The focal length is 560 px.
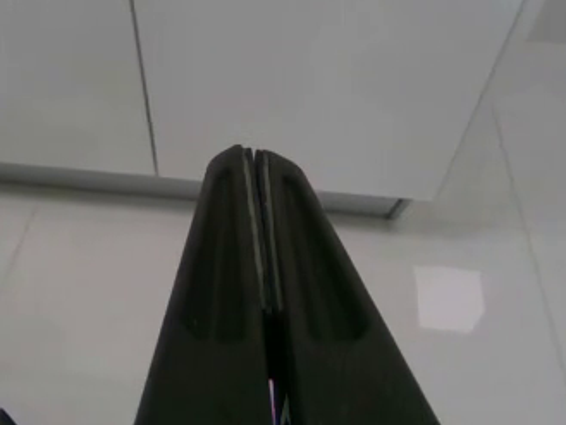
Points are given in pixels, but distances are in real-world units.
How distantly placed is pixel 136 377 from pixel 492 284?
53.9cm

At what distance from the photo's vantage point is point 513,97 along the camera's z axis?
3.784 ft

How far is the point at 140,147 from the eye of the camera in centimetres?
77.3

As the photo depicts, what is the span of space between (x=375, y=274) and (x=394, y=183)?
144mm

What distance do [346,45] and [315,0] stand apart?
0.07 m

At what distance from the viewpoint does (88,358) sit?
744 mm

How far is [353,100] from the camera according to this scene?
711 mm

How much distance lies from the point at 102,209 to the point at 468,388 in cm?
59.9

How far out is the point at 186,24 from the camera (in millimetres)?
619

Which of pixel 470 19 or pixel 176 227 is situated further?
pixel 176 227

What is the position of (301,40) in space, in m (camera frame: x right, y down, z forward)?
(0.020, -0.195, 0.637)

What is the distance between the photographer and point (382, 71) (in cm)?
67.4

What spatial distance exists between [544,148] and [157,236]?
71.5 cm

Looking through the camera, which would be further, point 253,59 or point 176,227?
point 176,227

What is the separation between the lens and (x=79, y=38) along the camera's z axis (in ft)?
2.06

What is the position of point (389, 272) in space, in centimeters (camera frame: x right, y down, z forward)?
(15.7, 9.1, 88.2)

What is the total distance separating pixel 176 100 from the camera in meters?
0.71

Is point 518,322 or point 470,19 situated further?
point 518,322

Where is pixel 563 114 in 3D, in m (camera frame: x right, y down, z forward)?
(0.529, -0.189, 1.134)

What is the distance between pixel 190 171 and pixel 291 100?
19.8 cm

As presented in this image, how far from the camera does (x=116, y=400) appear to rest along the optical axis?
716mm
